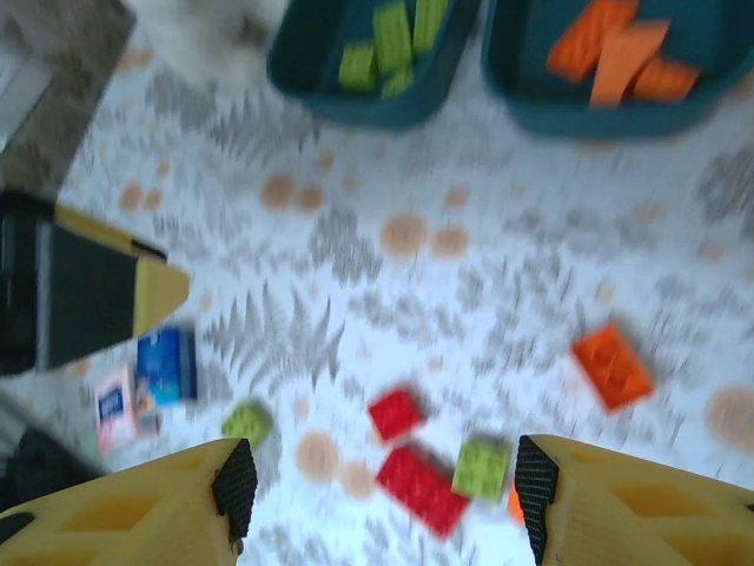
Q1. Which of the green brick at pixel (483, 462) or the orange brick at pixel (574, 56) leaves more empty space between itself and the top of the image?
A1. the green brick

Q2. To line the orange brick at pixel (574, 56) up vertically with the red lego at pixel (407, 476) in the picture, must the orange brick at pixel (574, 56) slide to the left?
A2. yes

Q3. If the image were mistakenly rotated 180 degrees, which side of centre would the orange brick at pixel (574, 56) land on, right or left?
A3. left

